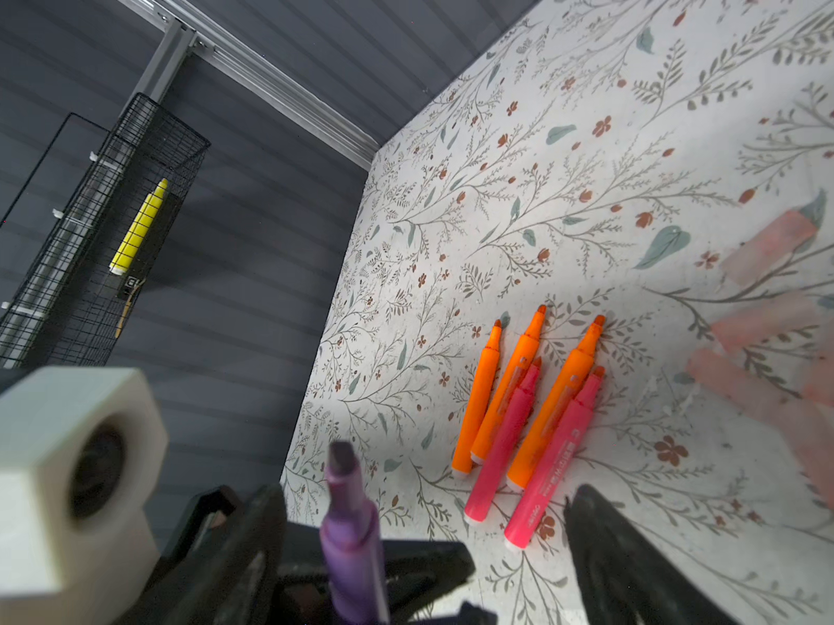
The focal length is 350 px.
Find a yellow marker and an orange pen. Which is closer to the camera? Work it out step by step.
Yellow marker: at (123, 257), depth: about 41.1 cm
Orange pen: at (526, 346), depth: about 26.2 cm
Depths: 26.2 < 41.1
Answer: orange pen
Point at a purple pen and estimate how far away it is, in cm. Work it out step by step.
Position in the image: (349, 528)
Opposite edges: (320, 537), (378, 529)
Span in the image = sqrt((378 - 320)^2 + (537 - 529)^2) = 59 px
Actual span: about 1.3 cm
Distance = focal length * actual span / span in the image = 350 * 1.3 / 59 = 7.7 cm
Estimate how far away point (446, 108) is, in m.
0.55
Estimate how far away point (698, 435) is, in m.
0.18
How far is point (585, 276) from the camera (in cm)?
25.7
